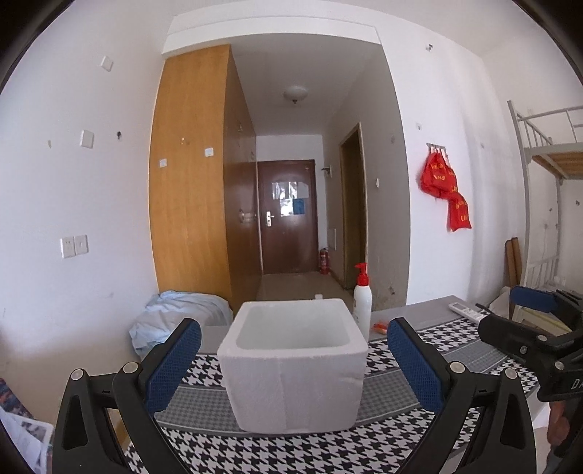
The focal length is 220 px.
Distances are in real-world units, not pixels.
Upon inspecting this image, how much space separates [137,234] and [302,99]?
2.44 m

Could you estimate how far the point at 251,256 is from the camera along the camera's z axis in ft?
8.95

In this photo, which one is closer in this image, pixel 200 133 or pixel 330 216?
pixel 200 133

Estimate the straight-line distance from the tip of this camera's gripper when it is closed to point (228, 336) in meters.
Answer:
0.18

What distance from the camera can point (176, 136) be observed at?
1285 mm

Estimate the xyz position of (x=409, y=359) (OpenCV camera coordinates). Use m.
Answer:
(0.051, 0.047, 0.081)

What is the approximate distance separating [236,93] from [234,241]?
1.39m

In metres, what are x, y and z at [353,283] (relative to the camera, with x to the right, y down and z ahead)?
(0.842, 0.418, 3.025)

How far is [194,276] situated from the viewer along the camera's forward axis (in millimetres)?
1467

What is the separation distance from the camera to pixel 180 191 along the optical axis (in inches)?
53.52

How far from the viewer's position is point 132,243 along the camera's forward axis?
114.9 cm

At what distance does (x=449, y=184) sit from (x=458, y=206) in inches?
8.10

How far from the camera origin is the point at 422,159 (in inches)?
52.10

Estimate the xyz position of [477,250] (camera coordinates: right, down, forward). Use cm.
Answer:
(162.0, -2.4, 147.3)

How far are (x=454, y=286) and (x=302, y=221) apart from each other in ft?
9.33

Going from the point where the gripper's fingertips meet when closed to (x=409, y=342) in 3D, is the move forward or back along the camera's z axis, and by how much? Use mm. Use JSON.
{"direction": "back", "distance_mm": 47}

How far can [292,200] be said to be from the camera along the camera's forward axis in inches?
152.92

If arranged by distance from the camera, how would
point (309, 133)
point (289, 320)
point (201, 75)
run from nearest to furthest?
point (289, 320) < point (201, 75) < point (309, 133)

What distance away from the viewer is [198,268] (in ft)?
4.79

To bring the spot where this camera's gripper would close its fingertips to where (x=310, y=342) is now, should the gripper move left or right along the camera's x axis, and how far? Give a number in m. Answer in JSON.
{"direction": "right", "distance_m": 0.032}

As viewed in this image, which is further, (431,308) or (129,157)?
(129,157)

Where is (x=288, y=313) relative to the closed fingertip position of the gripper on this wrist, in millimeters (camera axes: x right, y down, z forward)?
(-9, 70, 251)

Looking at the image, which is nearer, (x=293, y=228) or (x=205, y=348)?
(x=205, y=348)

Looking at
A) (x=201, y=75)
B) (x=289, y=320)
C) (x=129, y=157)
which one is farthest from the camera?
(x=201, y=75)

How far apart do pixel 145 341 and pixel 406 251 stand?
69.98 inches

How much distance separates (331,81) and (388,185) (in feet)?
4.71

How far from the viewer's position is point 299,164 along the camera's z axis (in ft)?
12.44
